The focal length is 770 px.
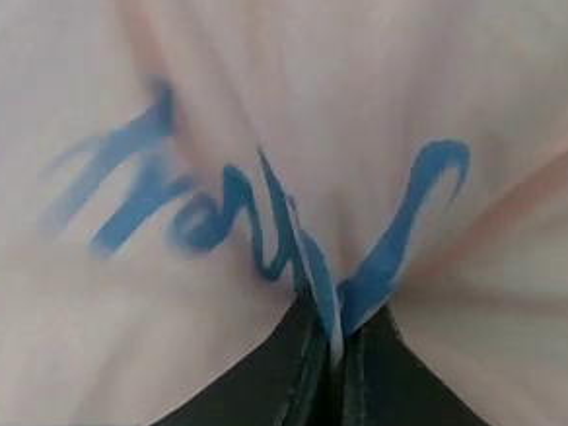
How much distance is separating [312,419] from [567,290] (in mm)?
146

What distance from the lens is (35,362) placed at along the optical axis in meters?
0.229

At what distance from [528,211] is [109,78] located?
0.430 ft

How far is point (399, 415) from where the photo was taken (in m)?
0.082

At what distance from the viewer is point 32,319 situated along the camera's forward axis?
233 mm

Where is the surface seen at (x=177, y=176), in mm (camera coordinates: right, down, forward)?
(-31, -11, 230)

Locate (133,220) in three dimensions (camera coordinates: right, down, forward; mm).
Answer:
(-44, 2, 233)

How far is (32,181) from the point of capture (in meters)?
0.241

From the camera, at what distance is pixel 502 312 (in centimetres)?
21.6

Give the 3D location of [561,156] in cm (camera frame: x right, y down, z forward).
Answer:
(8.2, -1.7, 21.8)

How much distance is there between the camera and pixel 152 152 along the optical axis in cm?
23.3

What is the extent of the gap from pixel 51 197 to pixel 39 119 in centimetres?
2.5

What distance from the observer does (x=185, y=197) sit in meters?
0.229

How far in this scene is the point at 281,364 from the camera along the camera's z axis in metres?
0.100

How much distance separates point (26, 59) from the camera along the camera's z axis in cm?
24.6
